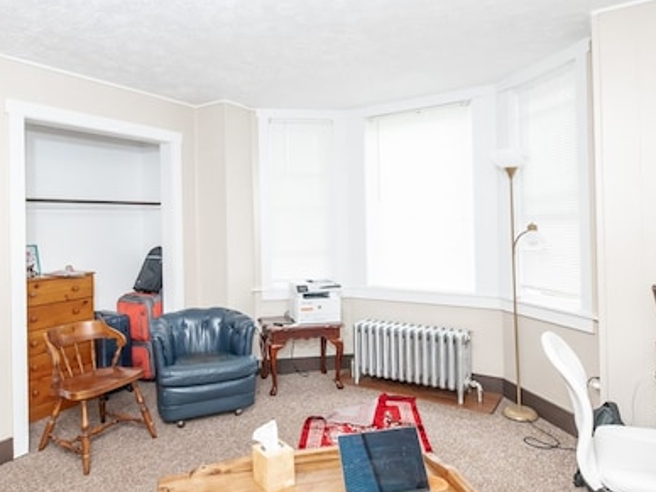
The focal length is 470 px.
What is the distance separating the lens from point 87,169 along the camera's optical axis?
177 inches

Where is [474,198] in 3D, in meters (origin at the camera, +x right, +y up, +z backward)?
(1.24, 0.42, -4.23)

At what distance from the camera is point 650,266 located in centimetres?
272

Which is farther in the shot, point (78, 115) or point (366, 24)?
point (78, 115)

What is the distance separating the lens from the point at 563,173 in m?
3.54

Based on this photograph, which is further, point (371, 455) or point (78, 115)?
point (78, 115)

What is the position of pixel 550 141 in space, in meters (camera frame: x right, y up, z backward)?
(1.61, 0.78, -3.64)

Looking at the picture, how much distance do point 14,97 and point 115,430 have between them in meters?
2.39

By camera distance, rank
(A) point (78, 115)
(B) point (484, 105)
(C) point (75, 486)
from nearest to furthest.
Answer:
(C) point (75, 486), (A) point (78, 115), (B) point (484, 105)

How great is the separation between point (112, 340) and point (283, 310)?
1619mm

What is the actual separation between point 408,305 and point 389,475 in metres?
2.80

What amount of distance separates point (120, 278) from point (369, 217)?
2.67 meters

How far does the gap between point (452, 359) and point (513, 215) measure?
1.25 metres

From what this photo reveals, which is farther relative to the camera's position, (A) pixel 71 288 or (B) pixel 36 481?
(A) pixel 71 288

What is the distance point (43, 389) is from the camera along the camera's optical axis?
3.50m

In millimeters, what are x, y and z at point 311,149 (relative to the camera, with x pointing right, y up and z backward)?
(-181, 980, -4753)

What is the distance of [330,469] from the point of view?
2.00 meters

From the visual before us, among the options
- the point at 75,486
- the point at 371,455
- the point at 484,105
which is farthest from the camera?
the point at 484,105

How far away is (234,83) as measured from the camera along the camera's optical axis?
3.72 metres

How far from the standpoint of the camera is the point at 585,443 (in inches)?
80.6

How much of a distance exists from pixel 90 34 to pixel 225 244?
2.11m

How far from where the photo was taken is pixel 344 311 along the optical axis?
15.8ft

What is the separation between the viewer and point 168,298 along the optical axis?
13.9 feet
